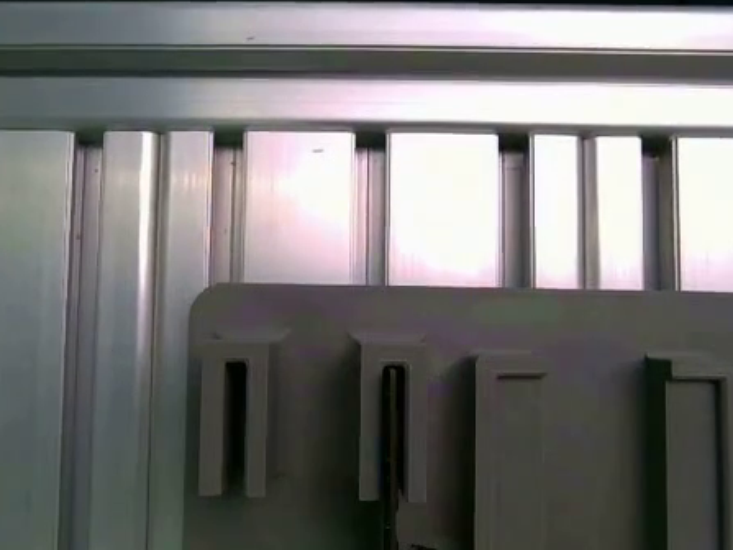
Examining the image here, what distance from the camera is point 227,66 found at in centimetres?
17.7

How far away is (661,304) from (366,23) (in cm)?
10.9

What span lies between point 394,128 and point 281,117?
3.1 centimetres

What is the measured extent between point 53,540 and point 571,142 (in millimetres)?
177

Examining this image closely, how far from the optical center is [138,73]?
175mm

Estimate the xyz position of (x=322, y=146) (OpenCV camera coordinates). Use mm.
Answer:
(-12, -35, 177)

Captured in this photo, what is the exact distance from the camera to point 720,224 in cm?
18.4

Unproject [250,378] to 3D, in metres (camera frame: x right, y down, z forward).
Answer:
(-0.026, 0.023, 0.145)

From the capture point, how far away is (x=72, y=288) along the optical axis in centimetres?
17.1

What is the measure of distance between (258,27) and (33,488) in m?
0.139

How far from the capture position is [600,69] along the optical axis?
0.184 meters

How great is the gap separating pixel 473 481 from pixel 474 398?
2.2 cm

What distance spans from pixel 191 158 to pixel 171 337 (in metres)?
0.049

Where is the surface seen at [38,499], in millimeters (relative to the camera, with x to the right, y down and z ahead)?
(-88, 60, 167)

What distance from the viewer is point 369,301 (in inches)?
6.65

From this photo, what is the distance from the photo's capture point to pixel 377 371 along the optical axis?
0.503 ft

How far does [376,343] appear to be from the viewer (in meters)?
0.158

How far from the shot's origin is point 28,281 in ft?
0.557
